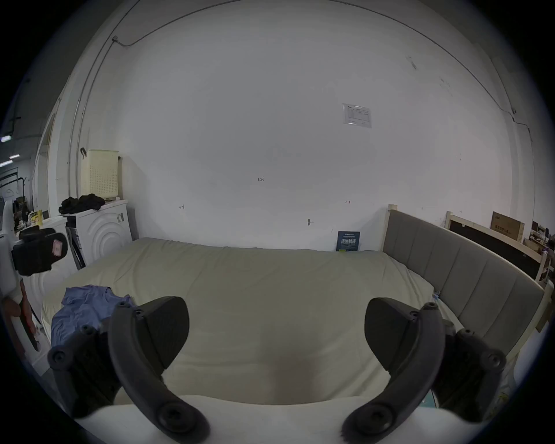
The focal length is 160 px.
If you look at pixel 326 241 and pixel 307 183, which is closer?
pixel 307 183

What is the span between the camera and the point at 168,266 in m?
0.77

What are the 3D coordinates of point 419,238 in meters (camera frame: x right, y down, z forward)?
(0.755, 0.085, 0.659)

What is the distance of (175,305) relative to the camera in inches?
2.84

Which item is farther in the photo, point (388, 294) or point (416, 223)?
point (416, 223)

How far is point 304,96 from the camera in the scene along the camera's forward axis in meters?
0.91

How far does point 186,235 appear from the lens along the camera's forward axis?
120.6 cm

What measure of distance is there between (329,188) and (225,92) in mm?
1050

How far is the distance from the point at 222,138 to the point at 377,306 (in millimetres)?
1218

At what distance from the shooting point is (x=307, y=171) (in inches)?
41.33

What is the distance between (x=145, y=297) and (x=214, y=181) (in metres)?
0.86

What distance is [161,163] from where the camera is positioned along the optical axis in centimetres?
107.3

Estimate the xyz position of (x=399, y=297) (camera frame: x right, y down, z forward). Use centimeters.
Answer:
(52.1, 32.2, 52.9)

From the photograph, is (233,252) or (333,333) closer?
(333,333)

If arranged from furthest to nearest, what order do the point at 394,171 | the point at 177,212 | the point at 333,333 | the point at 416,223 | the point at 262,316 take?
1. the point at 177,212
2. the point at 394,171
3. the point at 416,223
4. the point at 262,316
5. the point at 333,333

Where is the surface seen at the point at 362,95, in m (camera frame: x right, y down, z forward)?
(0.629, -0.939, 0.874)

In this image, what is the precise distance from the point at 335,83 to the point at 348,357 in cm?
151.3

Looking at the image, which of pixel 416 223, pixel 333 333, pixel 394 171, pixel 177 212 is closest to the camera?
pixel 333 333

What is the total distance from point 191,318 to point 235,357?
0.22m

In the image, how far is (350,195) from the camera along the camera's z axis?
1.07 metres

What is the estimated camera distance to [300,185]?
1076mm

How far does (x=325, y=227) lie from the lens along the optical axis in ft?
3.73

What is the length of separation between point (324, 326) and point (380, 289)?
1.140 feet
